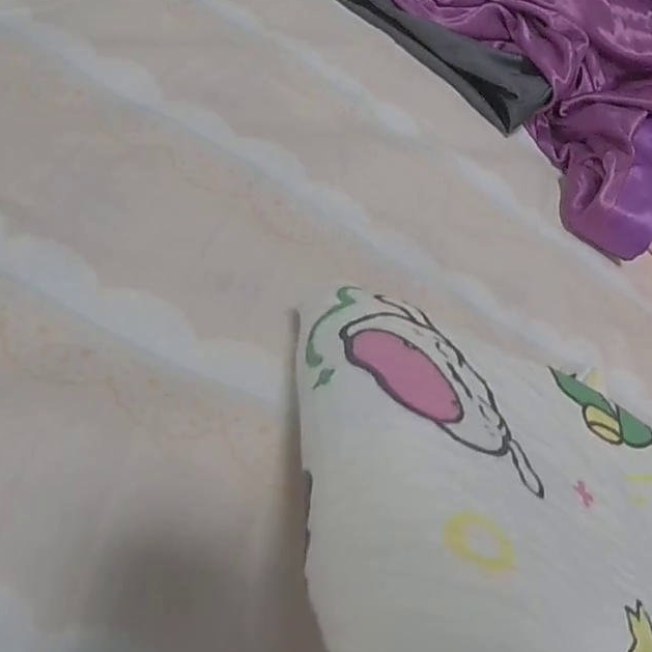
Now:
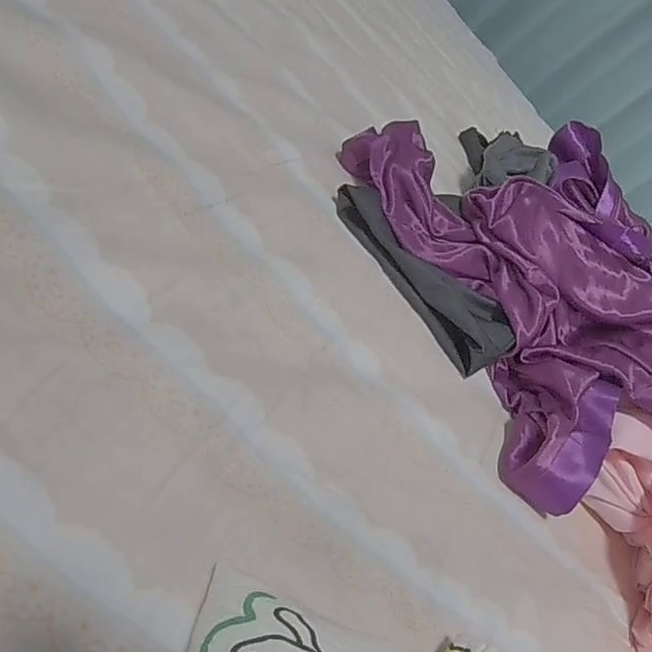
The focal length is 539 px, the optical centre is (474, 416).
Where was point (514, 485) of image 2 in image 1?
[580, 231]
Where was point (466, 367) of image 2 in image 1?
[505, 124]
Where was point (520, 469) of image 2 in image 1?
[584, 212]
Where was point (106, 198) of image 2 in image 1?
[90, 7]
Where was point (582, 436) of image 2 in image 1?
[642, 171]
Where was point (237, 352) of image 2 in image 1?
[262, 117]
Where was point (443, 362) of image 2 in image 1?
[479, 120]
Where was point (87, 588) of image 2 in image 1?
[147, 344]
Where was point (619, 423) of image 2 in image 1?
out of view
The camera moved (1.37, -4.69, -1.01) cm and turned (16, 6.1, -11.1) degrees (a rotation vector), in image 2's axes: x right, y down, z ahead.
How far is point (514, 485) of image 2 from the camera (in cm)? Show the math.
Match in image 1: (580, 231)
Lens distortion: too large to triangulate
Estimated depth ≈ 30.3 cm
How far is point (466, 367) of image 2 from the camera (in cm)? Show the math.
Match in image 1: (505, 124)
Lens distortion: too large to triangulate
Estimated depth ≈ 31.9 cm
